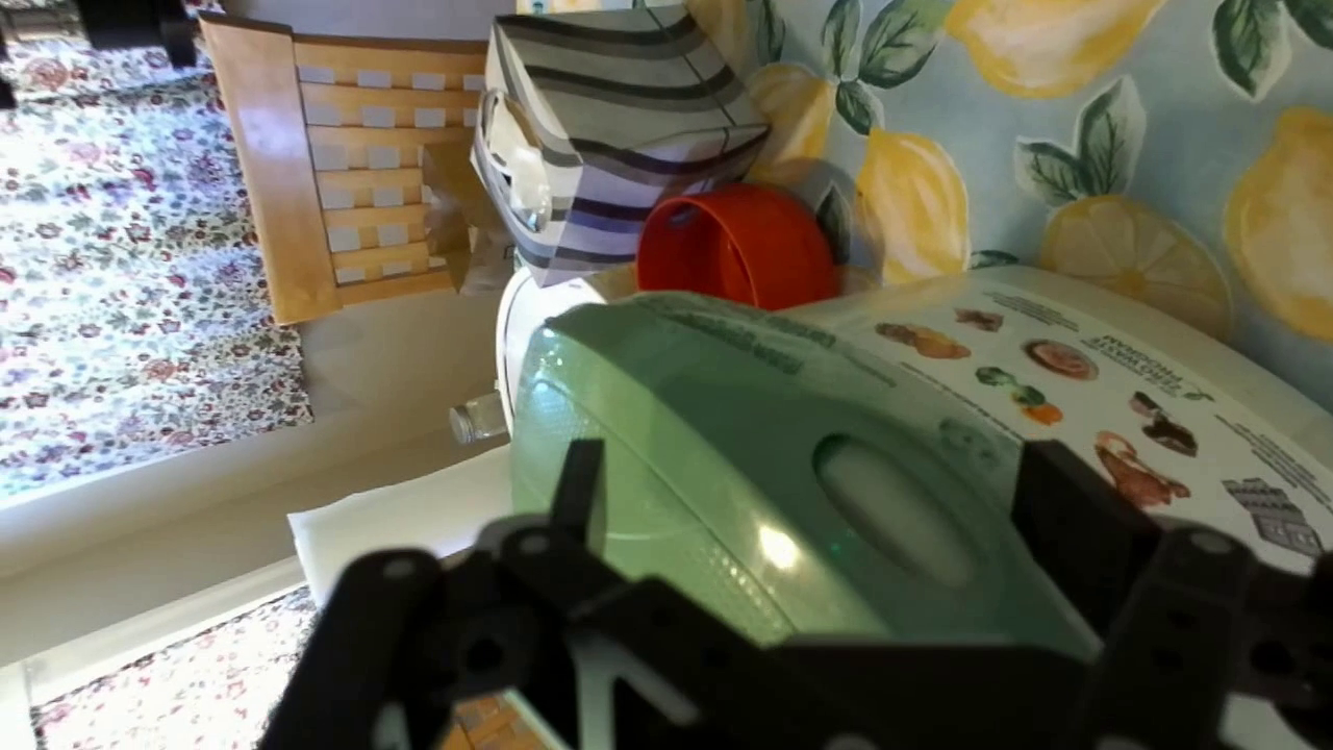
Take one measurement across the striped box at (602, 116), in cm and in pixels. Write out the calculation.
Real size ~ 15.9 cm
Edge pixels: (486, 186), (716, 49)
Size in pixels = sqrt((716 - 486)**2 + (186 - 49)**2) = 268 px
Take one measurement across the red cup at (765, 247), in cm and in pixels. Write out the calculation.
Real size ~ 11.6 cm
Edge pixels: (643, 228), (831, 258)
Size in pixels = sqrt((831 - 643)**2 + (258 - 228)**2) = 190 px
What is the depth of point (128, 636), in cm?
163.5
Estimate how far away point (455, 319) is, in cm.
208.6
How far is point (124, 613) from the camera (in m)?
1.705
